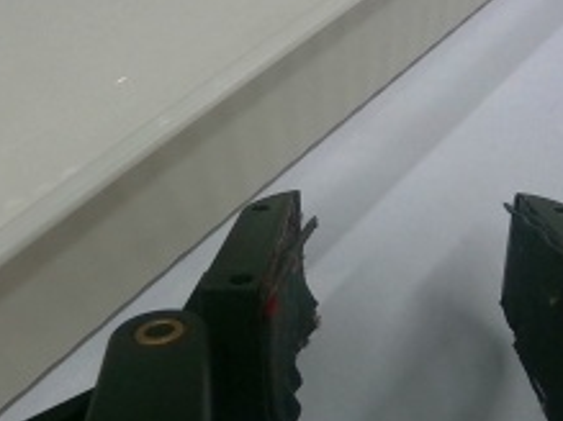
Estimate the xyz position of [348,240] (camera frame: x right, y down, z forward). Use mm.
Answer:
(16, 7, 127)

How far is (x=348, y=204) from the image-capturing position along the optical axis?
0.13 m

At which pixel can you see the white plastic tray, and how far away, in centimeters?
[3, 106], 16.2 centimeters

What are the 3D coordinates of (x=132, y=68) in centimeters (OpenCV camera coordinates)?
(-4.1, -4.0, 16.5)

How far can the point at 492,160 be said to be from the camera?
0.13m

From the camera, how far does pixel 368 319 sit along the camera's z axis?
0.379 feet

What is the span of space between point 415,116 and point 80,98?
91mm

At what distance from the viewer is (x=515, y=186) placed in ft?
0.42

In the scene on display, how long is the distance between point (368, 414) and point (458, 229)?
0.153ft

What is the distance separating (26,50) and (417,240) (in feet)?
0.42

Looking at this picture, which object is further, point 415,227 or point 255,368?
point 415,227

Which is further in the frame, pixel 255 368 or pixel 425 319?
pixel 425 319

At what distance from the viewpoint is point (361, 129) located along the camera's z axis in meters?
0.14

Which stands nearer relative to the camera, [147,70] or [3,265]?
[3,265]

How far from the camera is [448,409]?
10.4cm

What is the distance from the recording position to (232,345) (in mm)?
73

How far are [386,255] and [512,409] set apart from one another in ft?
0.14

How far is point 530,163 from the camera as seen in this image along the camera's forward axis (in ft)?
0.43
